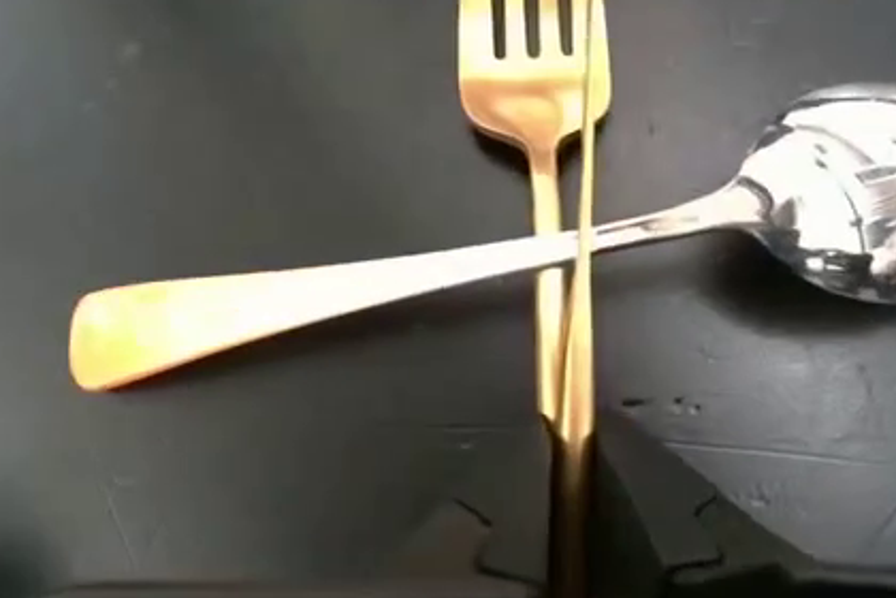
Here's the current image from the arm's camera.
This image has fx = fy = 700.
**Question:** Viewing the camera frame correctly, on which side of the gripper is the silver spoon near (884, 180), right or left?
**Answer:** right

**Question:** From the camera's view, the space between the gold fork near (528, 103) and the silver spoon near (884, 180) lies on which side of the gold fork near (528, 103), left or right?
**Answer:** right

